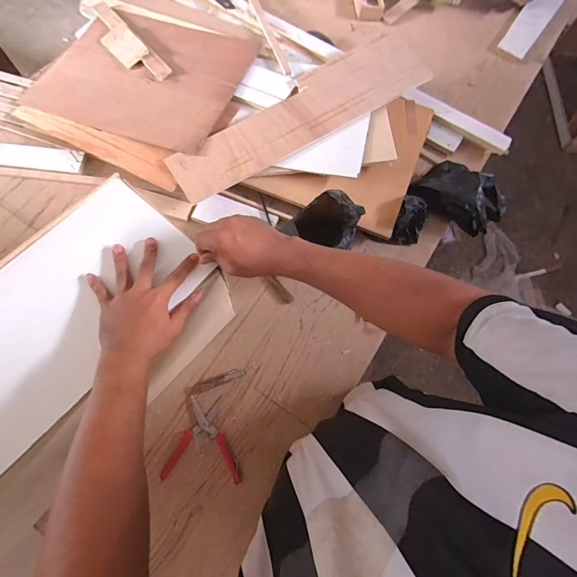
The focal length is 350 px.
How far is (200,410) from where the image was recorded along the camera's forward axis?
2.386 feet

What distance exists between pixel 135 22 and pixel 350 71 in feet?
2.171

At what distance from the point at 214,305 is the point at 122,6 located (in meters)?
1.058

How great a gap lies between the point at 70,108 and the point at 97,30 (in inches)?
11.88

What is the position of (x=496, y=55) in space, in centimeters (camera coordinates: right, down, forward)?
(66.6, -74.9, 109.2)

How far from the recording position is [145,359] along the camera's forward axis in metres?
0.425

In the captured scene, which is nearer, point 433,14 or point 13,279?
point 13,279

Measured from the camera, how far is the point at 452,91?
41.87 inches

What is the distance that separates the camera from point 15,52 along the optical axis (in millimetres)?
1946

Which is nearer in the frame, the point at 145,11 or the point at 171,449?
the point at 171,449

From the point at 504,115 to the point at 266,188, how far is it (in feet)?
2.565

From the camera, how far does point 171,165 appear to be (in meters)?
0.826

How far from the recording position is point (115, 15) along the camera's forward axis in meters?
1.002

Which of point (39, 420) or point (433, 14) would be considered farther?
point (433, 14)

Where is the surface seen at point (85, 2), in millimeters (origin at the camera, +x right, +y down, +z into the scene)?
(-643, -905, 1050)

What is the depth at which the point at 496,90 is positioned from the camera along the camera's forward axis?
105.3 cm

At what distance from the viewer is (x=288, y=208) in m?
0.868

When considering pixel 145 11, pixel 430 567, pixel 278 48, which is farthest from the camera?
pixel 145 11

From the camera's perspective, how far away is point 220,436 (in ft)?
2.340

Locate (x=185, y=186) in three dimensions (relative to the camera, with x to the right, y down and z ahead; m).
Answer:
(-0.245, -0.243, 0.811)

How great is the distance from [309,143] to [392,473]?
751 millimetres

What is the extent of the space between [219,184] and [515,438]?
0.750 metres

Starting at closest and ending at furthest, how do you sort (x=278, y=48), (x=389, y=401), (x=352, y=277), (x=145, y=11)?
(x=352, y=277) → (x=389, y=401) → (x=278, y=48) → (x=145, y=11)
